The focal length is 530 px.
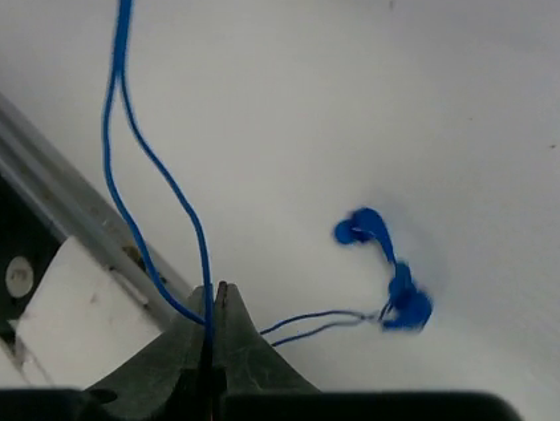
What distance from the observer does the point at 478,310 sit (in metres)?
0.229

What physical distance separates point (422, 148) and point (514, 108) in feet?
0.132

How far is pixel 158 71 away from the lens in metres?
0.331

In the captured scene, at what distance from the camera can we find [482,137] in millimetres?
236

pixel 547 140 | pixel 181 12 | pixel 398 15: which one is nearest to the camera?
pixel 547 140

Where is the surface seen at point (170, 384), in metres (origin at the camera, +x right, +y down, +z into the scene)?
(-0.017, 0.026, 0.077)

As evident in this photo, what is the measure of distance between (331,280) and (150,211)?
0.413 ft

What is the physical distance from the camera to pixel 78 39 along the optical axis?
37.2 centimetres

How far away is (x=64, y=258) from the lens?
347 millimetres

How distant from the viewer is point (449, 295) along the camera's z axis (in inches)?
9.24

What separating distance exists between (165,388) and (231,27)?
10.53 inches

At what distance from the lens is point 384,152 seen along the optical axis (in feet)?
0.841

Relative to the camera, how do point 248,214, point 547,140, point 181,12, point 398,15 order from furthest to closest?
point 181,12 → point 248,214 → point 398,15 → point 547,140

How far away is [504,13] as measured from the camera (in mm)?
238

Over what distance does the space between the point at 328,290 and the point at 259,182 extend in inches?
2.75

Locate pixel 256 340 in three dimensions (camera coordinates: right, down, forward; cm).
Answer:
(-0.5, 2.5, 10.0)

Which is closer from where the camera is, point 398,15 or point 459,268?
point 459,268

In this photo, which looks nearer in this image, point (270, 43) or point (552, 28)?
point (552, 28)

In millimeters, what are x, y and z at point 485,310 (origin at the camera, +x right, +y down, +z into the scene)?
(86, 42, 227)

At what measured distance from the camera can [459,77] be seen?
0.800 ft

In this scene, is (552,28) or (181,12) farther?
(181,12)

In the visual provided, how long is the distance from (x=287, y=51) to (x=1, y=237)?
0.255m

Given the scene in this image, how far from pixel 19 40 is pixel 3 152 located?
0.091m
